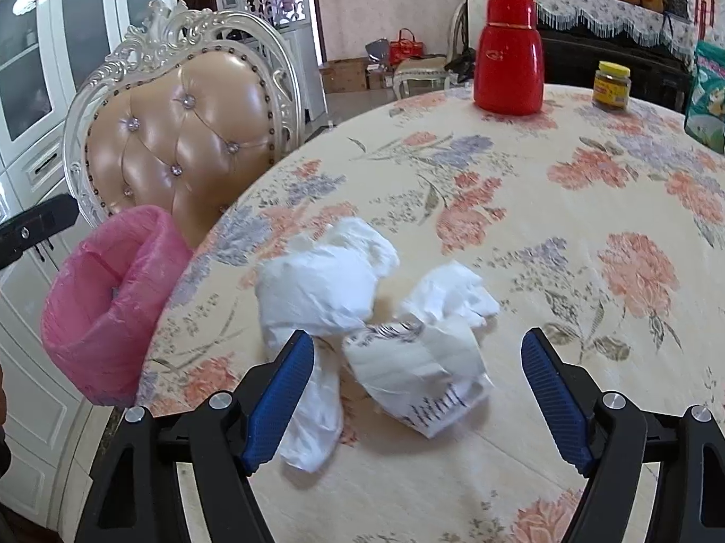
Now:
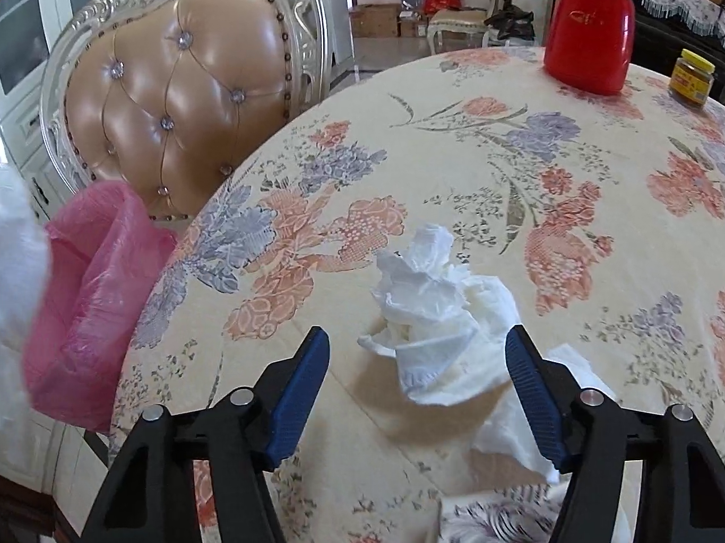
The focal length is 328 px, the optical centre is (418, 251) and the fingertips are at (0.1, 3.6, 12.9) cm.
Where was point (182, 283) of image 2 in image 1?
[207, 266]
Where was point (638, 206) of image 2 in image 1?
[535, 187]
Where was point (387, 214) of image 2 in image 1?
[344, 212]
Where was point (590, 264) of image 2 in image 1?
[485, 225]
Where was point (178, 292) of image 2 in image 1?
[203, 271]
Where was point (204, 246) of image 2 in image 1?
[221, 243]
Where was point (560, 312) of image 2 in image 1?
[458, 252]
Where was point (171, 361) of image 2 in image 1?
[198, 310]
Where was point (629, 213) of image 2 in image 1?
[525, 192]
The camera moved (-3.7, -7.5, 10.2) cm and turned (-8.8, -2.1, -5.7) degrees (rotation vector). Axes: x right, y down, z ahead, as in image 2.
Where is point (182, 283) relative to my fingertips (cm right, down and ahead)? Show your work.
Match in image 1: (207, 266)
Lens distortion: too large to triangulate
Estimated depth ≈ 19.2 cm
Right of the camera ≈ -17.1 cm
Down from the camera ≈ 2.3 cm
From the fingertips = (right, down, depth) - fingertips = (-17.1, 2.3, 19.2) - (0.1, 3.6, 12.9) = (-17.2, -1.3, 6.3) cm
Would the fingertips close on that exact spot? no
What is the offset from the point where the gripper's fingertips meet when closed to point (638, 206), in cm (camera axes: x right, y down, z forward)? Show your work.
Match in image 1: (535, 187)
Lens distortion: too large to triangulate
Estimated depth ≈ 24.0 cm
Right of the camera ≈ 19.5 cm
Down from the camera ≈ -4.1 cm
From the fingertips = (right, down, depth) - fingertips = (19.5, -4.1, 24.0) - (0.1, 3.6, 12.9) = (19.4, -7.7, 11.1) cm
Would the fingertips close on that exact spot? no
